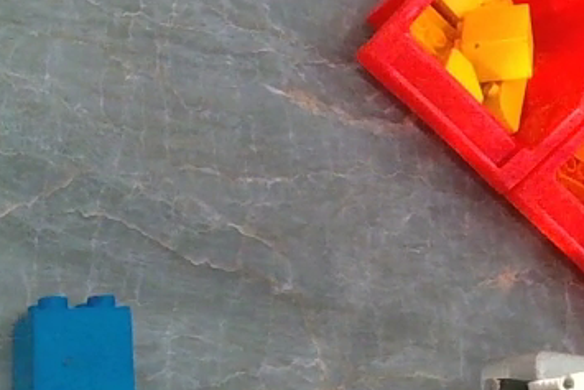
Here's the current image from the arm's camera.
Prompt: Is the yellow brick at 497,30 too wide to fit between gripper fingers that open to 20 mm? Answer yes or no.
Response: yes

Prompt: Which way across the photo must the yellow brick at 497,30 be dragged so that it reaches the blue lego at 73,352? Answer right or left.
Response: left

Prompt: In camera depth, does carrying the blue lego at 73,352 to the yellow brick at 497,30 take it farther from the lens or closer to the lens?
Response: farther

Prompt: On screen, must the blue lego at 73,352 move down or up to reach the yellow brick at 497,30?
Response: up

